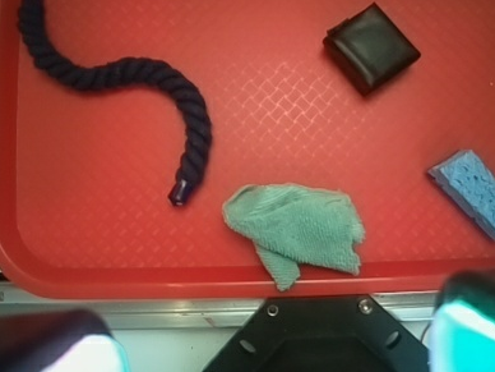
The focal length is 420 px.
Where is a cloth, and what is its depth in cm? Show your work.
Location: (295, 228)
Edges: (252, 241), (359, 217)
Size in pixels = √((359 - 252)² + (241 - 217)²) = 110 px
Actual size ≈ 6.7 cm
Depth = focal length · actual size / size in pixels = 420 · 6.7 / 110 = 25.6 cm
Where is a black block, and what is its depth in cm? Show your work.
Location: (370, 47)
Edges: (347, 19), (392, 77)
Size in pixels = √((392 - 347)² + (77 - 19)²) = 73 px
Actual size ≈ 4.6 cm
Depth = focal length · actual size / size in pixels = 420 · 4.6 / 73 = 26.5 cm
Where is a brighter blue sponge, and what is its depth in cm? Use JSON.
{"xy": [480, 194], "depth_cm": 26.6}
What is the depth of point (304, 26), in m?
0.287
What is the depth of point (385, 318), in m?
0.258
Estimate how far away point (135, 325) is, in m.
0.271
